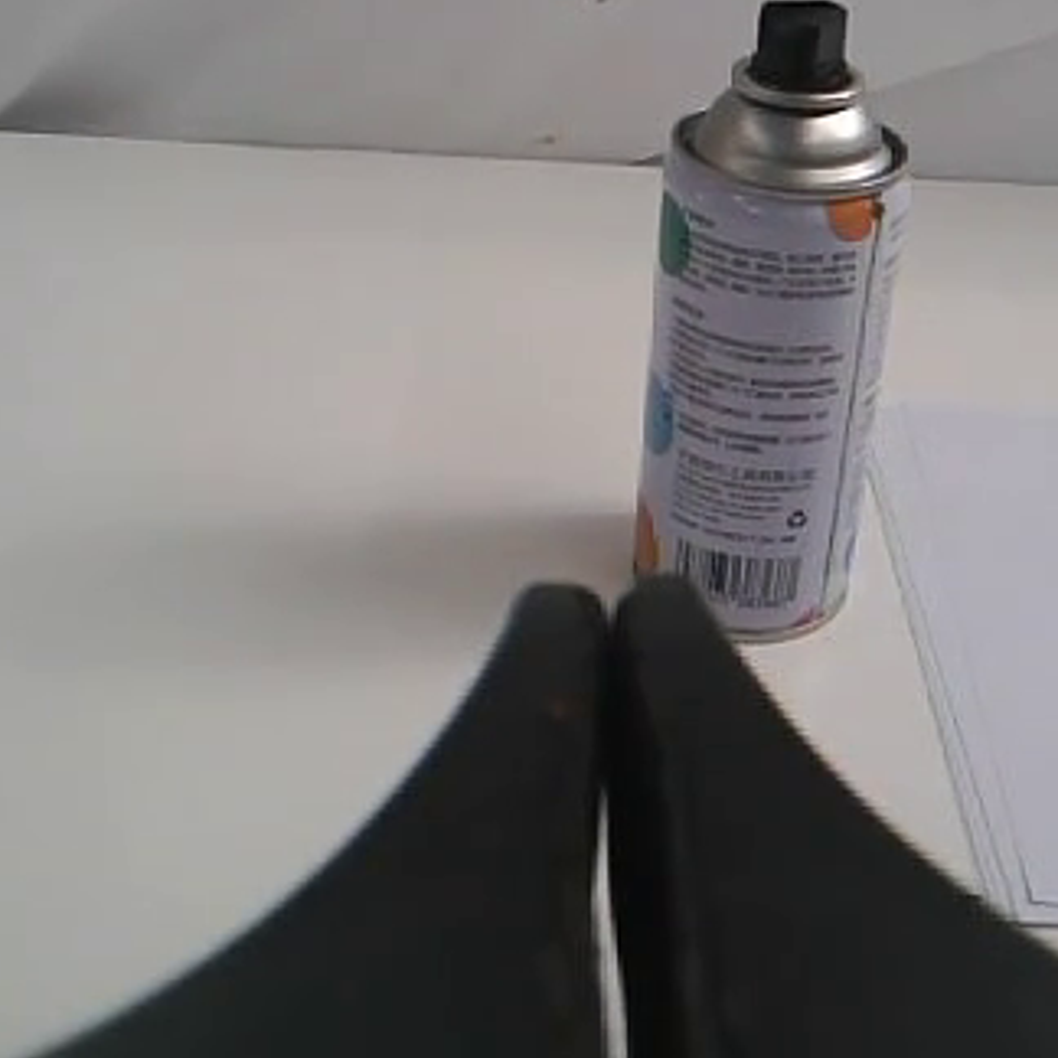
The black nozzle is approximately 2.1 centimetres in width.
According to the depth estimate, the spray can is 36.9 centimetres from the camera.
